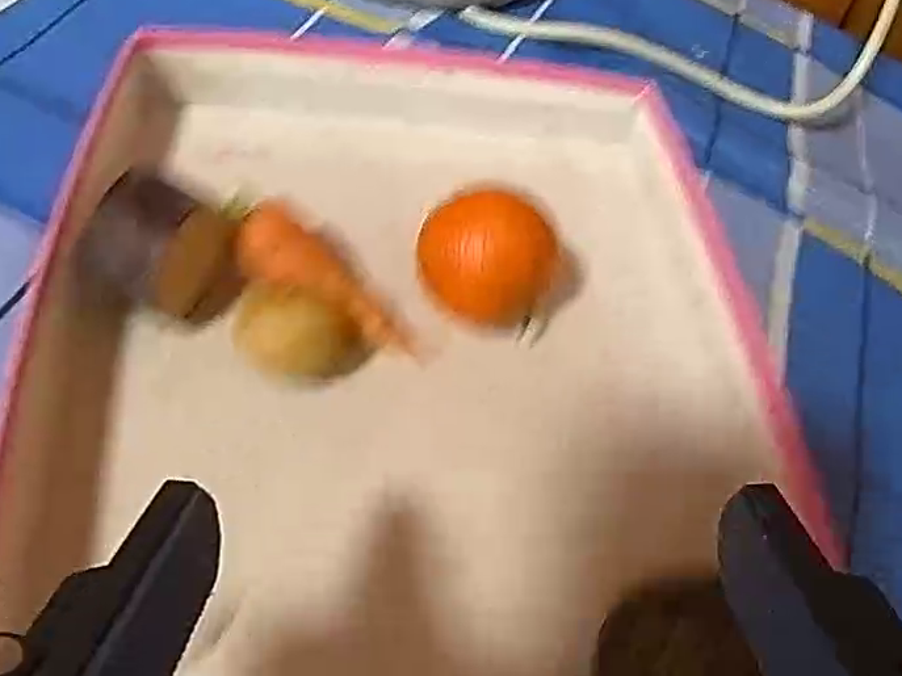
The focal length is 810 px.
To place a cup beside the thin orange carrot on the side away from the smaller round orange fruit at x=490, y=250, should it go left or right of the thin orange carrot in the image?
Left

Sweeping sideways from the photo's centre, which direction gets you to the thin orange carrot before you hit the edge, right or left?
Left

